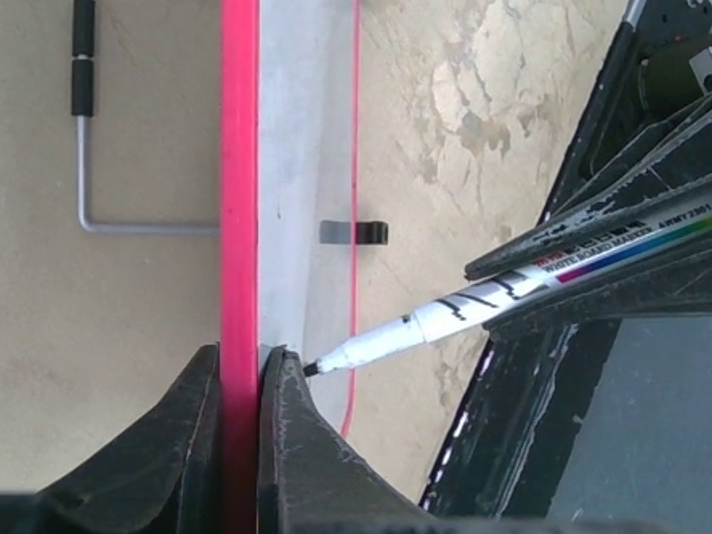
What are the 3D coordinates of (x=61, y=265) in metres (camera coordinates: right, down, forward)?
(-0.141, -0.001, 0.316)

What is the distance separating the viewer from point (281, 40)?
13.5 cm

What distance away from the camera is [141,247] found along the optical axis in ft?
1.110

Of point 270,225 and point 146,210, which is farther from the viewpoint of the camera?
point 146,210

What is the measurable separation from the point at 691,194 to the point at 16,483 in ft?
0.990

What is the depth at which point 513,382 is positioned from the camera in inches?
19.51

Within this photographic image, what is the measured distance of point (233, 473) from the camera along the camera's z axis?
111mm

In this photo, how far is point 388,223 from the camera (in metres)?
0.429

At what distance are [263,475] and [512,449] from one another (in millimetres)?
440

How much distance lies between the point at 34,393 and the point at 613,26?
482mm

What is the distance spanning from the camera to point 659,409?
23.32 inches

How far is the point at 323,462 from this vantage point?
0.090 metres

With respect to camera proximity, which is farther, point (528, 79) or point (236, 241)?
point (528, 79)

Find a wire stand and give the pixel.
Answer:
(84, 79)

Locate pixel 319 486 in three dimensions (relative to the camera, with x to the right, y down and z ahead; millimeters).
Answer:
(-4, 26, 81)

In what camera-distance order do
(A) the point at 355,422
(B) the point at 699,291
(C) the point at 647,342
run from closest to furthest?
(B) the point at 699,291
(A) the point at 355,422
(C) the point at 647,342

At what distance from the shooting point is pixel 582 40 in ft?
1.716

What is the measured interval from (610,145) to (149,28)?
35.6 cm
